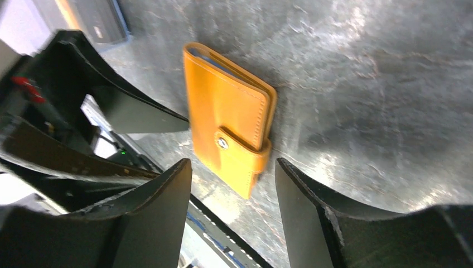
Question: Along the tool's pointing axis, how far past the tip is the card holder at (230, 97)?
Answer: 1.2 inches

